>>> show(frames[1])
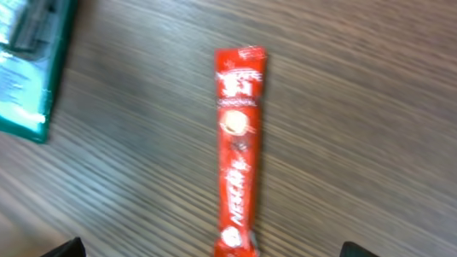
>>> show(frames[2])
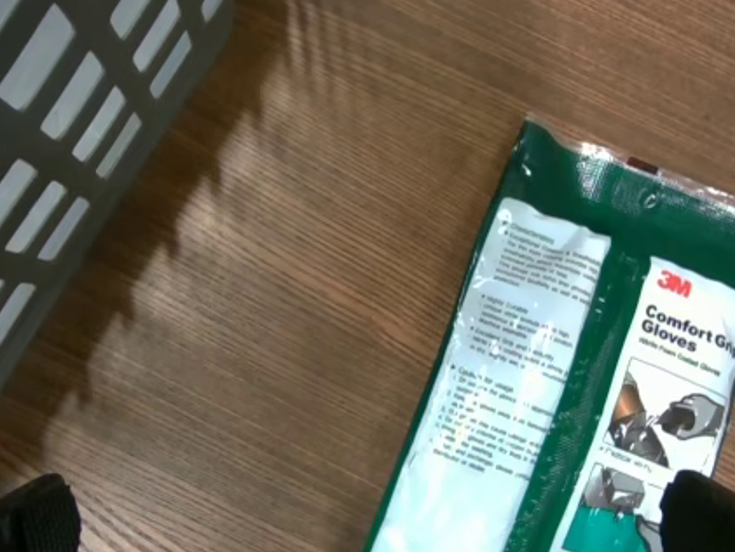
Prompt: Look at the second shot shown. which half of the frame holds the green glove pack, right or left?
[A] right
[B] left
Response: A

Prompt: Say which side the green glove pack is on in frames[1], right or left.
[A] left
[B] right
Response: A

